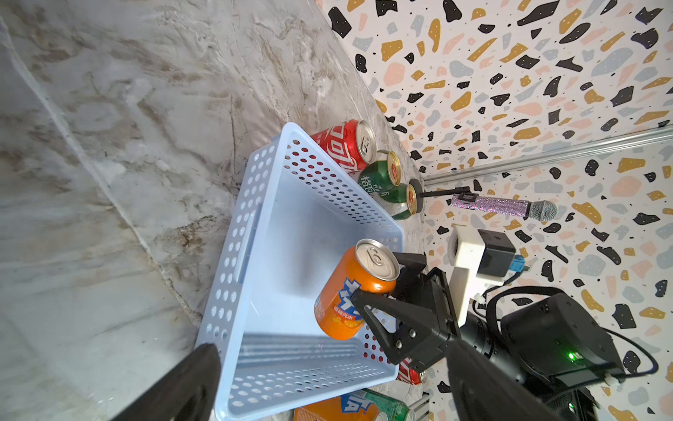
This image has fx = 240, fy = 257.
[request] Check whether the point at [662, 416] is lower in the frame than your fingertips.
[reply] Yes.
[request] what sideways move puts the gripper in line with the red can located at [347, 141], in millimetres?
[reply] Right 19 mm.
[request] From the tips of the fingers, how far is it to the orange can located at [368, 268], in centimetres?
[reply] 14.4 cm.
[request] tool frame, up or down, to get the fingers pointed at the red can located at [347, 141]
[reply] Up.
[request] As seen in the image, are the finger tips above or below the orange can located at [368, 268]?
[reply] Below.
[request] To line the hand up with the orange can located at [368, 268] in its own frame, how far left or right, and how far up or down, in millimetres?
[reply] Right 36 mm, down 59 mm.
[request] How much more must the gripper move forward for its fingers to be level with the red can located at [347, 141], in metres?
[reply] 0.239 m.
